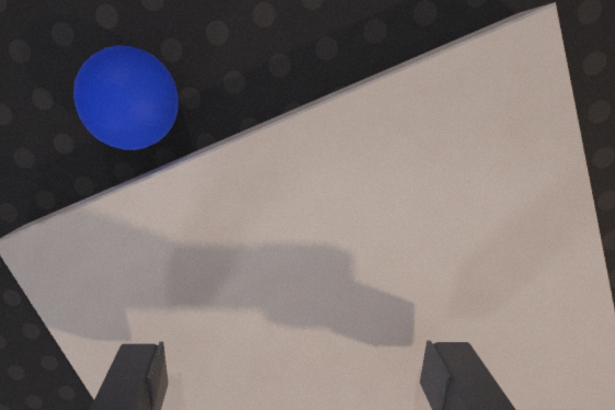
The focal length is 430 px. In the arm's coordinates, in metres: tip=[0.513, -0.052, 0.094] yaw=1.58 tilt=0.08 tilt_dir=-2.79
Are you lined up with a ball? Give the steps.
Ball: pixel (126, 98)
Where the gripper would land: (292, 338)
Offset right in the image ≈ -0.052 m
Offset up in the image ≈ 0.090 m
Image right, in the arm's axes = (cos(yaw), sin(yaw)) = (cos(1.58), sin(1.58)) = (-0.009, 1.000)
Image up, in the arm's axes = (-sin(yaw), cos(yaw)) = (-1.000, -0.009)
Move = offset right × image right + offset up × image up = -0.052 × (-0.009, 1.000) + 0.090 × (-1.000, -0.009) = (-0.090, -0.053) m
New position = tip + move = (0.513, -0.052) + (-0.090, -0.053) = (0.423, -0.105) m
Distance to move = √((-0.090)² + (-0.053)²) = 0.104 m
Lined up (within 0.02 m)? 0.104 ≥ 0.02, so no
